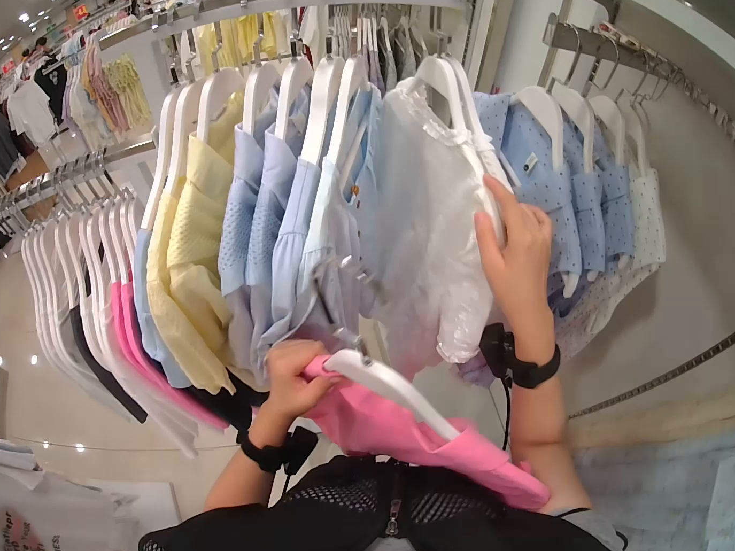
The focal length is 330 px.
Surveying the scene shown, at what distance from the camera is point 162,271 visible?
28.2cm

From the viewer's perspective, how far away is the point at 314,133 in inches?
12.37

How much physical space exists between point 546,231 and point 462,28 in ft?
3.340

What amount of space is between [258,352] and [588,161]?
0.490 m

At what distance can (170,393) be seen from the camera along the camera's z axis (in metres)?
0.466

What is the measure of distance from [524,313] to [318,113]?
28.8 cm

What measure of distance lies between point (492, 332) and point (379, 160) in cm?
40.7

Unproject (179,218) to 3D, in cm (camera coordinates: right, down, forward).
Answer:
(-18.7, -5.5, 28.5)

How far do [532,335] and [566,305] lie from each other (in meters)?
0.282

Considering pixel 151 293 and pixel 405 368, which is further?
pixel 405 368

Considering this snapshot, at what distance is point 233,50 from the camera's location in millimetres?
1845

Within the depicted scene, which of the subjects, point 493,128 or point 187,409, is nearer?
point 493,128

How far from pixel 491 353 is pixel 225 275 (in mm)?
302

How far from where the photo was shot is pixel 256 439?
335mm

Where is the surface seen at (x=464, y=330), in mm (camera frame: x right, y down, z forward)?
(107, 61, 352)

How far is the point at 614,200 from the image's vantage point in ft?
1.184

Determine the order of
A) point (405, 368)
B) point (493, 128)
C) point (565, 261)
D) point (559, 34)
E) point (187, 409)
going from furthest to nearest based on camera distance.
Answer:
1. point (405, 368)
2. point (187, 409)
3. point (493, 128)
4. point (565, 261)
5. point (559, 34)

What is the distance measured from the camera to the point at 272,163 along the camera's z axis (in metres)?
0.307

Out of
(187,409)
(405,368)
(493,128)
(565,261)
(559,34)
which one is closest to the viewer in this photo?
(559,34)

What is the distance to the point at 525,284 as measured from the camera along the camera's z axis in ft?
0.911

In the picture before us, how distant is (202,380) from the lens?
0.400 m

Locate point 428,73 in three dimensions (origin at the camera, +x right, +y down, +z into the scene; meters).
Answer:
(0.071, -0.242, 0.335)
